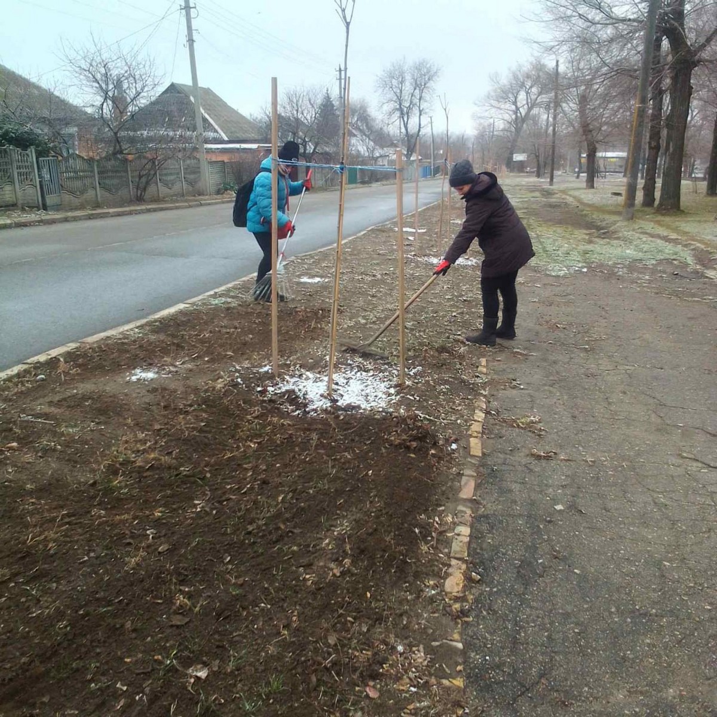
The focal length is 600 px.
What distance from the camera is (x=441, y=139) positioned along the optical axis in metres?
62.0

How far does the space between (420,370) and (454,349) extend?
84 centimetres

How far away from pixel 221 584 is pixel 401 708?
33.9 inches

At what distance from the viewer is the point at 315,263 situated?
970 centimetres

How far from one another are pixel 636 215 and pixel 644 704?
768 inches

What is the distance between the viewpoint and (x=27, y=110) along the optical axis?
20844 mm

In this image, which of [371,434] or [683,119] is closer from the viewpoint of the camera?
[371,434]

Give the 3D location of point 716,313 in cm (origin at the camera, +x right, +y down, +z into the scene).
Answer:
(430, -54, 716)

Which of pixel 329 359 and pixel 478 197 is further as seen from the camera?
pixel 478 197

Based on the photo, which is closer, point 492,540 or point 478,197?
point 492,540

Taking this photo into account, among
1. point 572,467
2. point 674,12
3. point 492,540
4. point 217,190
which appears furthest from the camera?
point 217,190

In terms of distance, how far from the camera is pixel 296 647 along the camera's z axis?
2.17m

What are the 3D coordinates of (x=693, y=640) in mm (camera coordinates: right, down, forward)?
(1299, 1093, 2309)

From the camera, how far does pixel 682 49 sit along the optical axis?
17203mm

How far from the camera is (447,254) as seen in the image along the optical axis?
16.5 ft

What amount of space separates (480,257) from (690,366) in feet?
22.0

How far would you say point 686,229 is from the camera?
14.9 meters

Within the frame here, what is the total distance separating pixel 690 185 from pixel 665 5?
1131 inches

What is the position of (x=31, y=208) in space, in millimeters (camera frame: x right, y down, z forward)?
(-10211, -4680, 18609)

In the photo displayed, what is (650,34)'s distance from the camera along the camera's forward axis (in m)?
15.4

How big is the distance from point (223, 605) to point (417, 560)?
0.88 meters

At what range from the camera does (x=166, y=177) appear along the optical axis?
2514cm

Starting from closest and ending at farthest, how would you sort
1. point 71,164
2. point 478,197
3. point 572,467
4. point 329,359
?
point 572,467 → point 329,359 → point 478,197 → point 71,164
